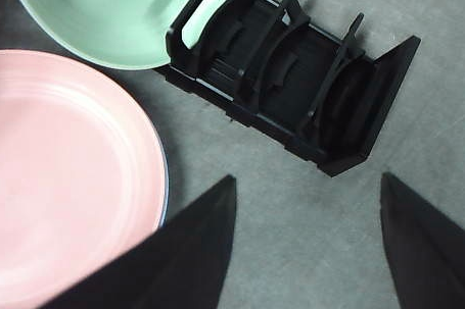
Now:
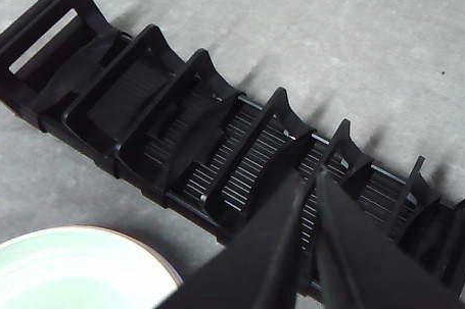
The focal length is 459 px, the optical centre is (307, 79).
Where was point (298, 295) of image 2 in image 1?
[241, 125]
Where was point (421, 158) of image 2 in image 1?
[361, 14]
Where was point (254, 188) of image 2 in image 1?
[206, 29]
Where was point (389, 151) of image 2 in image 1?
[321, 15]
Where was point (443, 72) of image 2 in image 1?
out of view
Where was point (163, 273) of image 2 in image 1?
[119, 101]
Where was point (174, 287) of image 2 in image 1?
[132, 112]
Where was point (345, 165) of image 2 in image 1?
[287, 22]
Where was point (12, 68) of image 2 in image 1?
out of view
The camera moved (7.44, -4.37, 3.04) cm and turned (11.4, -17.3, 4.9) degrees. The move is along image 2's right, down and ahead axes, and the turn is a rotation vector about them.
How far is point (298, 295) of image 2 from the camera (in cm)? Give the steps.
In image 1: (241, 125)
Lens distortion: small
With the camera's turn undone = (241, 125) rotated by (-11.4, 17.3, -4.9) degrees = (390, 221)
Shift in x = 390 - 298 = 92 px
Pixels from centre = 390 - 307 = 83 px
Depth = (focal length * move right - pixels from centre * move ahead) / shift = (459 * 7.44 - 83 * 3.04) / 92 = (3414.96 - 252.32) / 92 = 3162.64 / 92 = 34.4 cm
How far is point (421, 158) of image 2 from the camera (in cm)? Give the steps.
In image 1: (361, 14)
Lens distortion: small
With the camera's turn undone = (361, 14) rotated by (-11.4, 17.3, -4.9) degrees = (508, 94)
Shift in x = 508 - 421 = 87 px
Pixels from centre = 508 - 307 = 201 px
Depth = (focal length * move right - pixels from centre * move ahead) / shift = (459 * 7.44 - 201 * 3.04) / 87 = (3414.96 - 611.04) / 87 = 2803.92 / 87 = 32.2 cm
